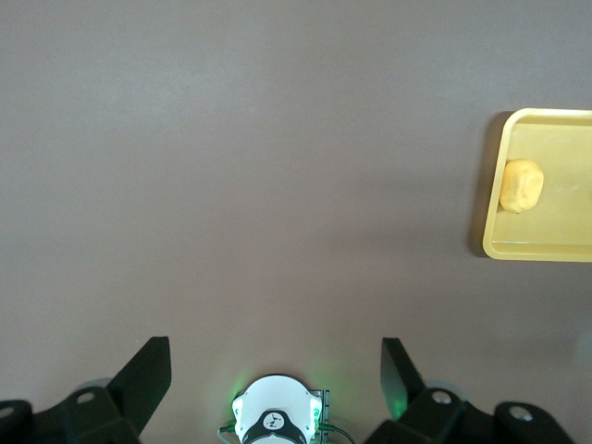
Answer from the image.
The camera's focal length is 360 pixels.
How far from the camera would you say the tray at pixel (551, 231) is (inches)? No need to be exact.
Roughly 26 in.
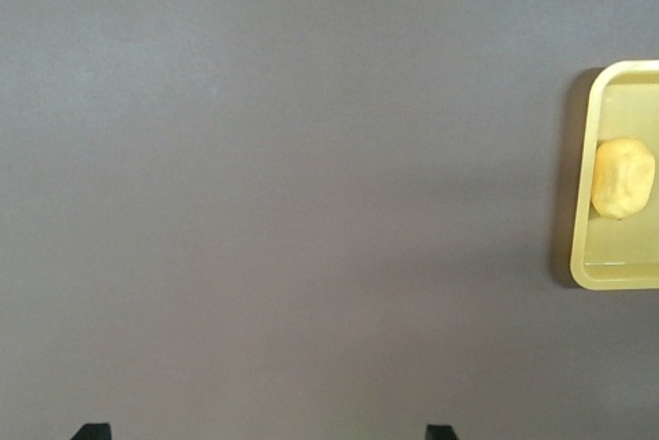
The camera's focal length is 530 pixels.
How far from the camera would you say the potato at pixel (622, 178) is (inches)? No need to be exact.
Roughly 23 in.
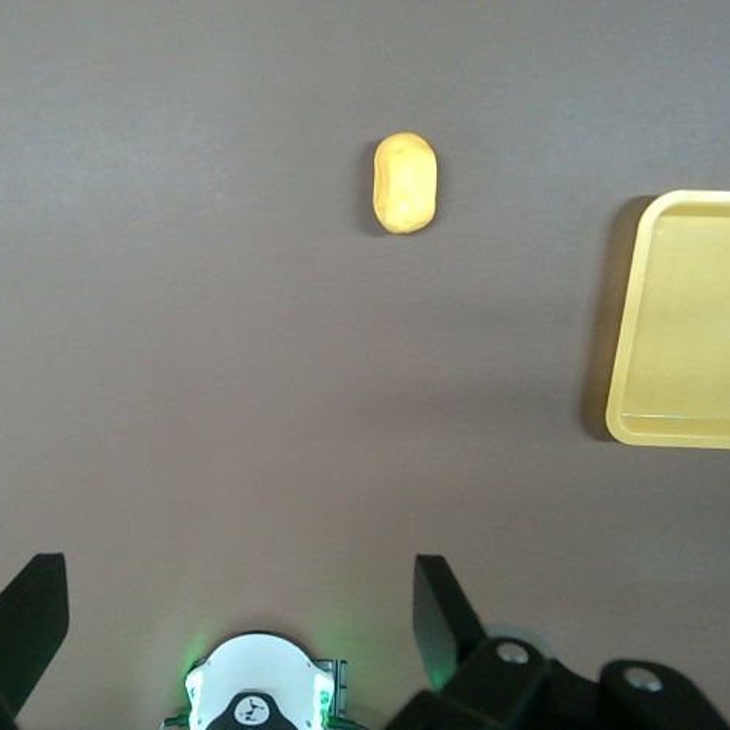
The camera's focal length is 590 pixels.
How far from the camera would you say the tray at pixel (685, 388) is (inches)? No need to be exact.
Roughly 25 in.
